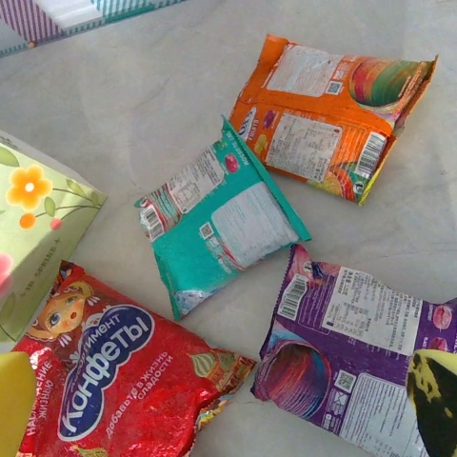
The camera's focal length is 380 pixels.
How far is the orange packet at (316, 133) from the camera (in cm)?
32.9
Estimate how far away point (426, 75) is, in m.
0.301
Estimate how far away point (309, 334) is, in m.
0.271
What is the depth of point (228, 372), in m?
0.307
